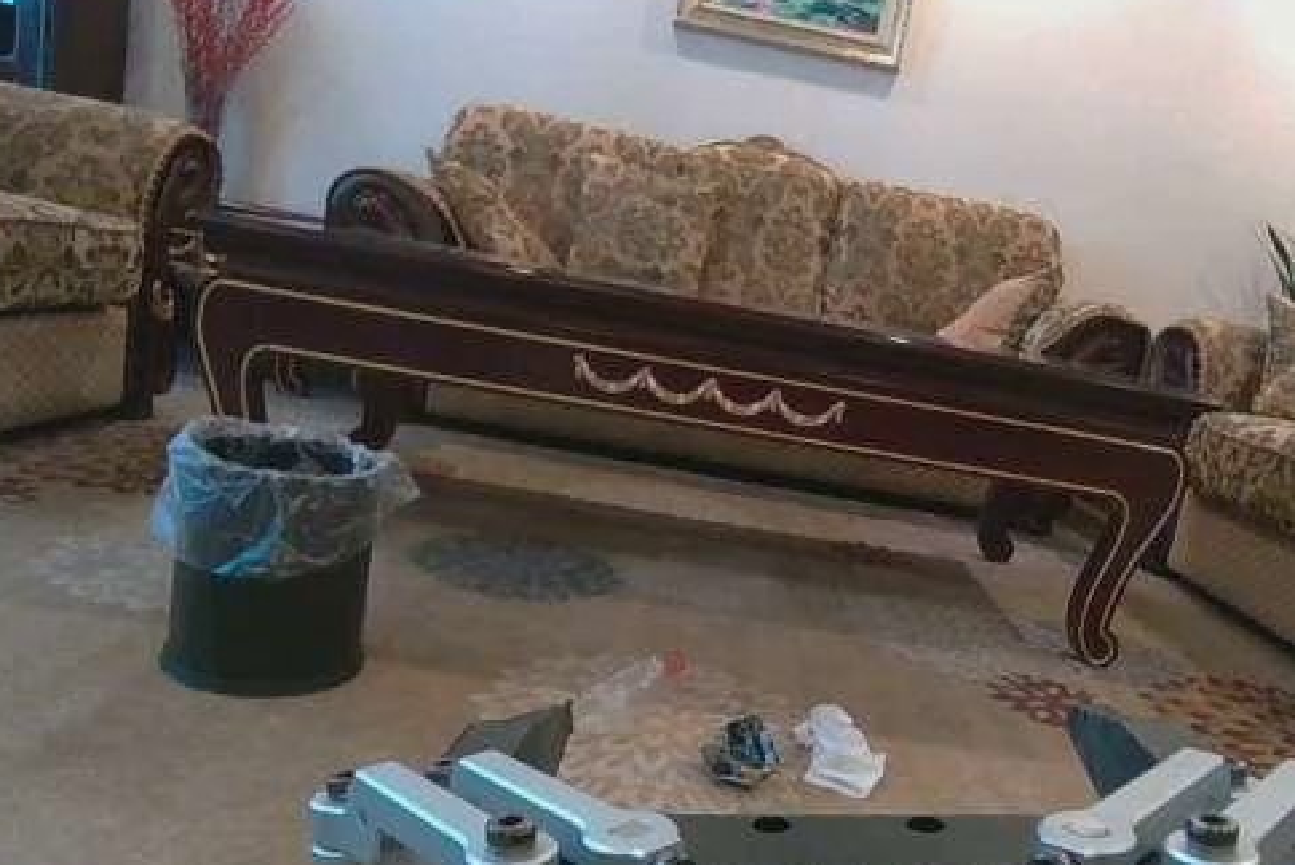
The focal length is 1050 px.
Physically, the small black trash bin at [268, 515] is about 33.2 centimeters in length.
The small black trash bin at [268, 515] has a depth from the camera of 114.8 centimeters.
